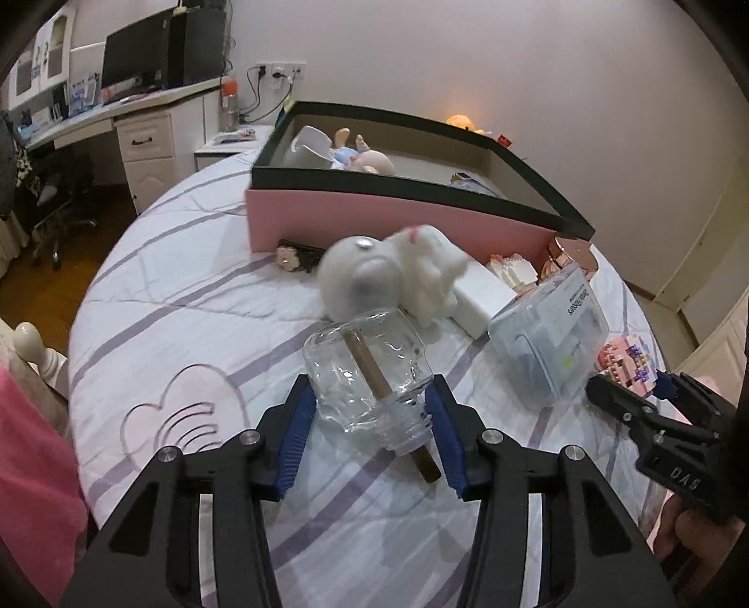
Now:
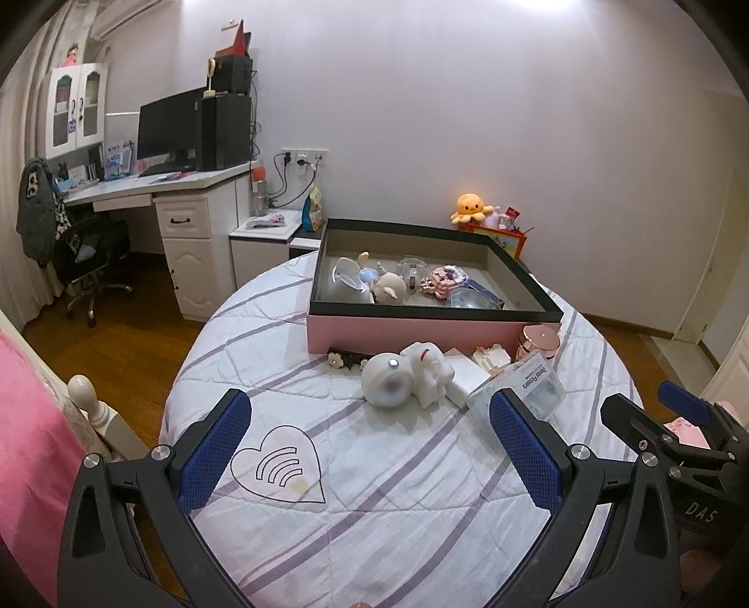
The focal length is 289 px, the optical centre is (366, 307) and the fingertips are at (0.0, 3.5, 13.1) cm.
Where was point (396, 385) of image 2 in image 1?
[376, 288]
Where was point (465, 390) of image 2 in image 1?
[484, 311]
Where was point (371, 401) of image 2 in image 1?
[337, 318]
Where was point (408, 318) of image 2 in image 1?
[397, 198]
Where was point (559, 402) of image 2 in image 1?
[601, 341]
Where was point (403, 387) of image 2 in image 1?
[387, 293]
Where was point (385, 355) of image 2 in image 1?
[359, 237]
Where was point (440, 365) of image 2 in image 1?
[443, 248]
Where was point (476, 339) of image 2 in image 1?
[491, 243]
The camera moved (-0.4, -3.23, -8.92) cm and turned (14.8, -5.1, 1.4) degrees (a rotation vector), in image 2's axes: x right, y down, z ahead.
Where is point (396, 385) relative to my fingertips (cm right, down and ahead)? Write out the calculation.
Same point in image 1: (376, 288)
Lens distortion: too large to triangulate
Depth by eye ≈ 21.3 cm
Right of the camera ≈ 2.2 cm
Down from the camera ≈ 5.9 cm
Offset = (right, down, depth) - fingertips = (2.2, 5.9, 21.3) - (0.0, 3.5, 13.1) = (2.2, 2.4, 8.2) cm
Between the fingers? no
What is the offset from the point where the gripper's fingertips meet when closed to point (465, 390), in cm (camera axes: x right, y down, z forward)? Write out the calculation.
Same point in image 1: (484, 311)
Lens distortion: small
With the camera's turn undone = (484, 311) rotated by (-14.8, 5.1, -1.4) degrees = (522, 386)
Parallax in x = 522 - 465 = 57 px
Pixels from centre = 522 - 366 = 156 px
Depth = (focal length × move right - pixels from centre × move ahead) / parallax = (289 × (-0.4) - 156 × (-8.92)) / 57 = (-115.6 - (-1391.52)) / 57 = 1275.92 / 57 = 22.4 cm
Right of the camera ≈ 8.2 cm
Down from the camera ≈ 6.9 cm
Offset = (right, down, depth) - fingertips = (8.2, 6.9, 22.4) - (0.0, 3.5, 13.1) = (8.2, 3.4, 9.3) cm
Between the fingers? no
